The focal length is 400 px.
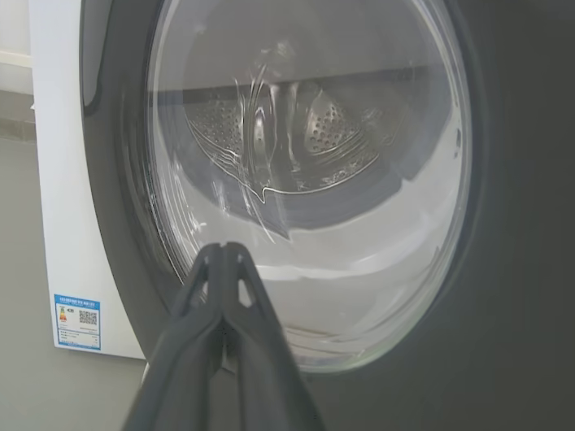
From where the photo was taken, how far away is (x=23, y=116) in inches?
44.40

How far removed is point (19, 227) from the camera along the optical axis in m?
0.832

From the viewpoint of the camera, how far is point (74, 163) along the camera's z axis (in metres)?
0.436

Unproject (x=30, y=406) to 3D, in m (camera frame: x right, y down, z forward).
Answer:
(-0.356, 0.268, 0.536)

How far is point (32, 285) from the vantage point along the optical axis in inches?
27.80

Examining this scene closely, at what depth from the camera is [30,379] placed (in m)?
0.566

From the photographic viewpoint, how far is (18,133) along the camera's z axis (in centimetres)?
114.1

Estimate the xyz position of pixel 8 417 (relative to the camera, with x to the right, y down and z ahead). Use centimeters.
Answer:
(-37.5, 27.5, 51.5)

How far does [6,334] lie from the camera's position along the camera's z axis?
611mm

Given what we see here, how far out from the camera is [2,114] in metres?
1.124

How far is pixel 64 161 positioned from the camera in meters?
0.435

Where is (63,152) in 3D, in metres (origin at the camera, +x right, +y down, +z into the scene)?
(-0.255, -0.070, 0.430)
